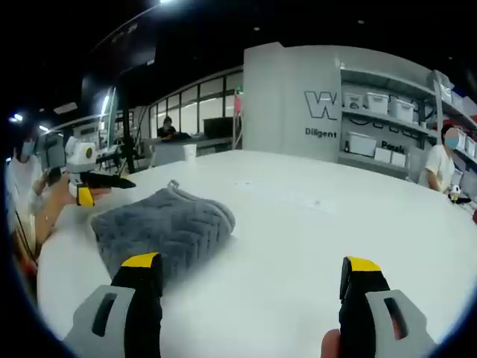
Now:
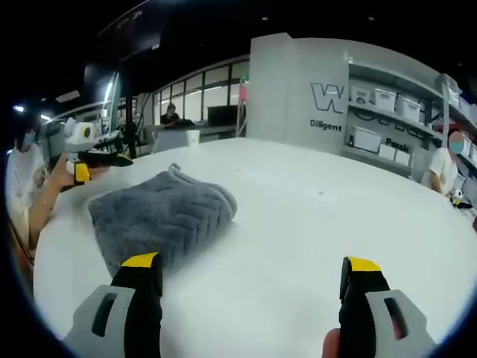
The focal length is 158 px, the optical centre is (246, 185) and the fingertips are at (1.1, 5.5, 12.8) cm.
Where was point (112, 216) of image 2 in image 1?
[115, 232]
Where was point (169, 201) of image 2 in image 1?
[170, 218]
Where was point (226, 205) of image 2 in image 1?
[225, 220]
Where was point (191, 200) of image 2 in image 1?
[191, 216]
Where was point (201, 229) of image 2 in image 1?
[202, 244]
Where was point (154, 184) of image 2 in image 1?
[154, 201]
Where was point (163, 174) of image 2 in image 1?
[162, 191]
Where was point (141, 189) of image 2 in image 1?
[142, 206]
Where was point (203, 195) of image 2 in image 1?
[202, 211]
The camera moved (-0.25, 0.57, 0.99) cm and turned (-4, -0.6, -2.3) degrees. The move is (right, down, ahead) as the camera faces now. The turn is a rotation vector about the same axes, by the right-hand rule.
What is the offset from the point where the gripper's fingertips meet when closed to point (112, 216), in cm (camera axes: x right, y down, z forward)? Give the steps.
Match in image 1: (115, 232)
Lens distortion: too large to triangulate
Depth by eye ≈ 14.8 cm
Right of the camera ≈ -17.5 cm
Down from the camera ≈ 4.1 cm
From the fingertips = (right, down, depth) − fingertips = (-17.5, 4.1, 14.8) − (1.1, 5.5, 12.8) = (-18.6, -1.4, 2.0) cm
Would closing now pinch that exact spot? no
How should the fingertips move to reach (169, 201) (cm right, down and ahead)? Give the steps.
Match in image 1: (170, 218)
Lens distortion: small
Corrected for the turn = (170, 218) rotated by (4, 0.6, 2.3) degrees = (172, 204)
Shift in x = 172 − 169 = 3 px, too small to triangulate
Depth by eye ≈ 16.8 cm
Right of the camera ≈ -9.0 cm
Down from the camera ≈ 1.9 cm
From the fingertips = (right, down, depth) − fingertips = (-9.0, 1.9, 16.8) − (1.1, 5.5, 12.8) = (-10.1, -3.6, 4.0) cm
Would closing now pinch that exact spot? no
